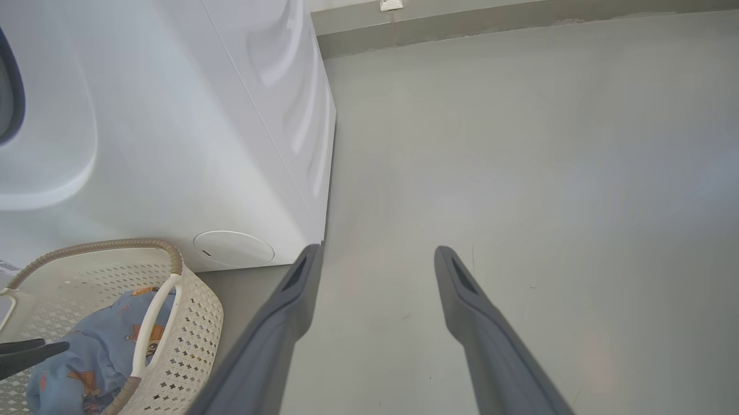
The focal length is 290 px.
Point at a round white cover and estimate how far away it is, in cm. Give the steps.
Position in the image: (234, 248)
Endpoints: (195, 236), (270, 261)
Size in pixels = sqrt((270 - 195)^2 + (261 - 236)^2) = 79 px
Physical size ≈ 10.3 cm
Depth = focal length * physical size / size in pixels = 290 * 10.3 / 79 = 37.8 cm
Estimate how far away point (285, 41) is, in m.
0.374
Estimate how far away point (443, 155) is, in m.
0.549
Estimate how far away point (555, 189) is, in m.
0.459
